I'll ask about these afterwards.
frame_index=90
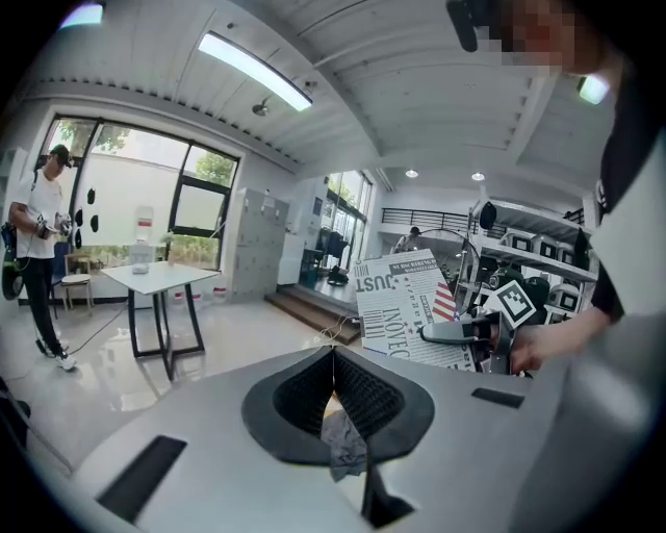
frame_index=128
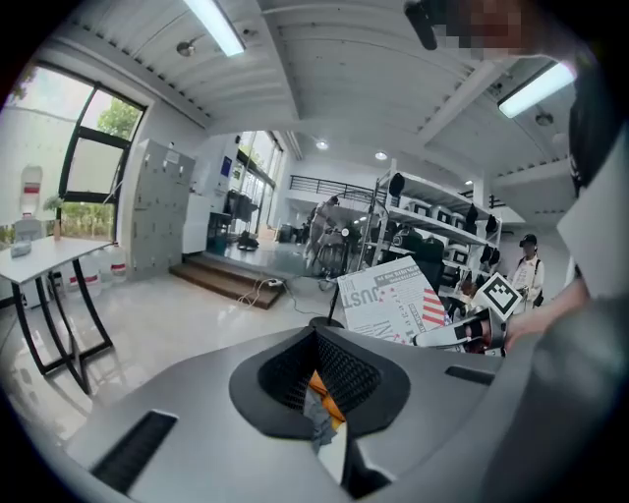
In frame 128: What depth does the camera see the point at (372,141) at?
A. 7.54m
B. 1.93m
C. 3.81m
B
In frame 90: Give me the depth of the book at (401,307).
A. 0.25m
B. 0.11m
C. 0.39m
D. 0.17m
A
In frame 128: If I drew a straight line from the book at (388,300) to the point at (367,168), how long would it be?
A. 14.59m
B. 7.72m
B
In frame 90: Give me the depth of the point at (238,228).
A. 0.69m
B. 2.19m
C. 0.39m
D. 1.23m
B
